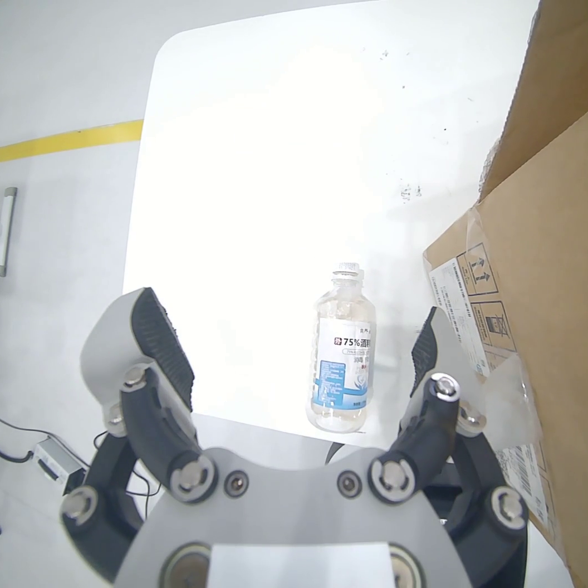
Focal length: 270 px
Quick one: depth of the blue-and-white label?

Maybe 26.8 cm.

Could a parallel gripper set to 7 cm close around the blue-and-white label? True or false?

True.

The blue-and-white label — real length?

It's about 9.0 cm long.

